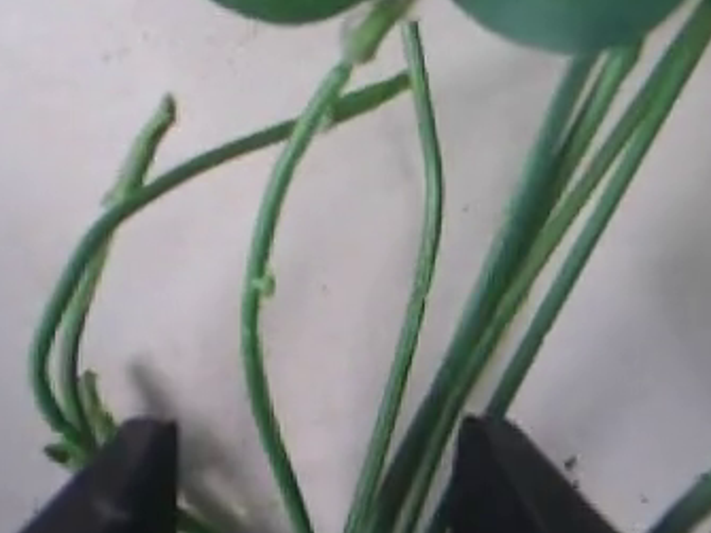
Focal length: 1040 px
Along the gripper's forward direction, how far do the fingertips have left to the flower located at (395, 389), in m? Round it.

0.05 m

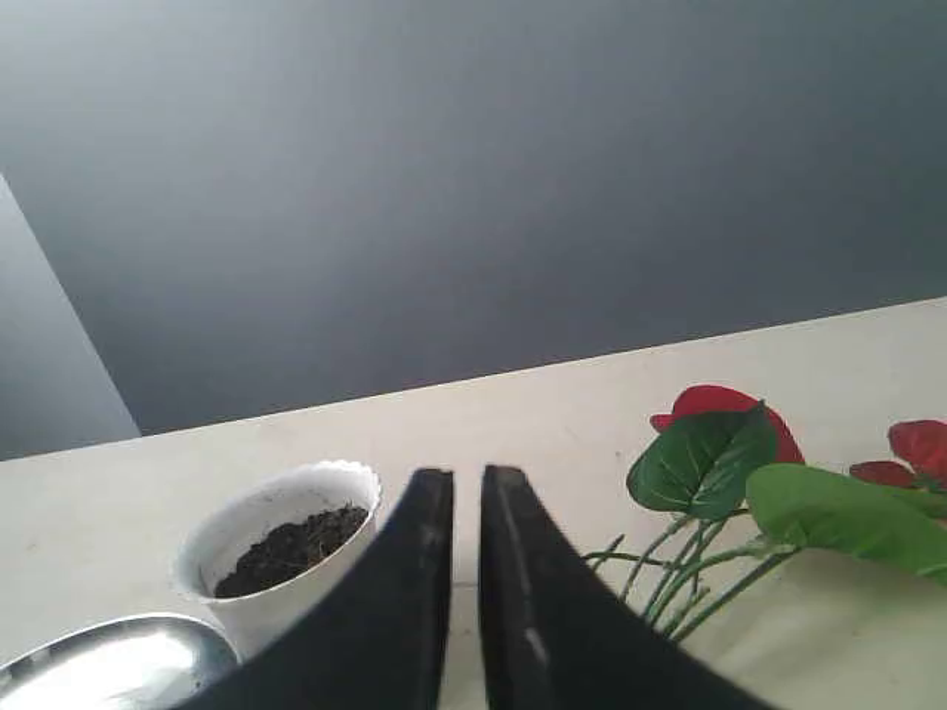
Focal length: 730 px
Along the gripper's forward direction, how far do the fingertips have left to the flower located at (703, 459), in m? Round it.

0.24 m

